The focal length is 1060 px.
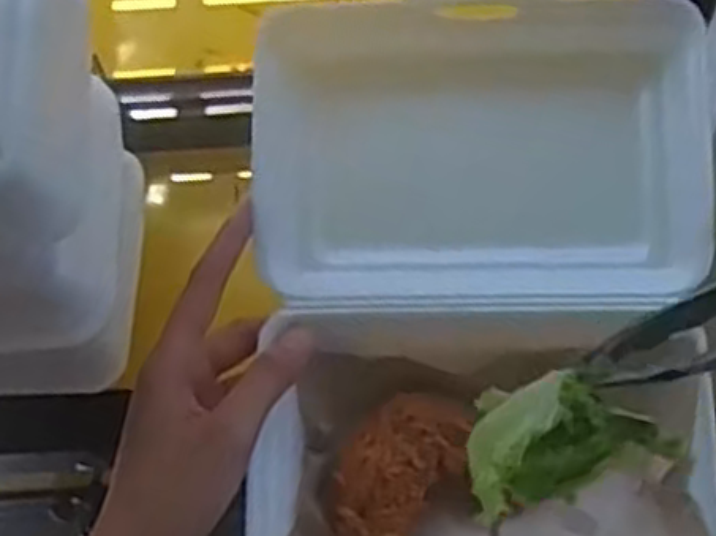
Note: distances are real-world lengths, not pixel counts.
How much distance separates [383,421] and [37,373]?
180 mm

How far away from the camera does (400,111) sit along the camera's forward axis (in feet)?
1.54

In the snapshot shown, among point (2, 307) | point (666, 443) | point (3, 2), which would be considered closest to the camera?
point (666, 443)

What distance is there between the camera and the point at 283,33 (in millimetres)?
456

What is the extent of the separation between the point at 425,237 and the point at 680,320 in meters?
0.17

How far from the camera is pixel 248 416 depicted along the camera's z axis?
0.41m

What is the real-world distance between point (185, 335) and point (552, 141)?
18.1cm

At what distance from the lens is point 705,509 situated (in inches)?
15.96

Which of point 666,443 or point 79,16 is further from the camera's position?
point 79,16

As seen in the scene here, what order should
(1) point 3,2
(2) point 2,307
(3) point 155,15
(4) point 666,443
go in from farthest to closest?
(3) point 155,15, (2) point 2,307, (1) point 3,2, (4) point 666,443

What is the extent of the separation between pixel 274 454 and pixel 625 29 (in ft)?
0.77

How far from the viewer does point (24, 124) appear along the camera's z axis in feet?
1.23

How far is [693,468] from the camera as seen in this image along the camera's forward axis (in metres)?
0.41

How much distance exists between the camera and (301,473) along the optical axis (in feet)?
1.43

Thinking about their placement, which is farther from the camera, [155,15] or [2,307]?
[155,15]

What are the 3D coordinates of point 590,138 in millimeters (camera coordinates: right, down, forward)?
(103, -57, 464)

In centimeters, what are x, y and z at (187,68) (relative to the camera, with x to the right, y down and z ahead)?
(-9.3, -10.9, 58.6)

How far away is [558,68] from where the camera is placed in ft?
1.53

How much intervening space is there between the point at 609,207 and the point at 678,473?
0.12 meters

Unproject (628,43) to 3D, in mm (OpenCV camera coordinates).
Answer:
(118, -98, 456)

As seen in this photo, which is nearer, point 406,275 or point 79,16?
point 79,16

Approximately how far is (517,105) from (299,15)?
103 millimetres

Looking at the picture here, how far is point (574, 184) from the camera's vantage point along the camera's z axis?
18.24 inches
